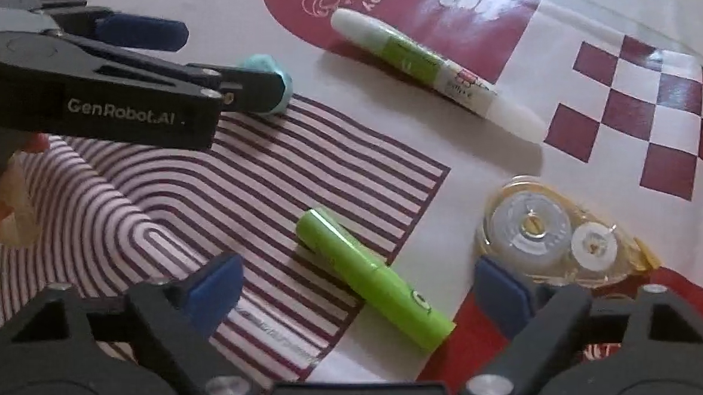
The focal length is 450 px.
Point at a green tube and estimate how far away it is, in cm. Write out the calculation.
Position in the image: (374, 280)
Edge pixels: (301, 217), (443, 342)
Size in pixels = √((443 − 301)² + (342 − 217)²) = 189 px
True size ≈ 8.0 cm
Distance = focal length × true size / size in pixels = 450 × 8.0 / 189 = 19.0 cm
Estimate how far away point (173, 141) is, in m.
0.129
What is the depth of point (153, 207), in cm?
21.3
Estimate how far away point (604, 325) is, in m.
0.074
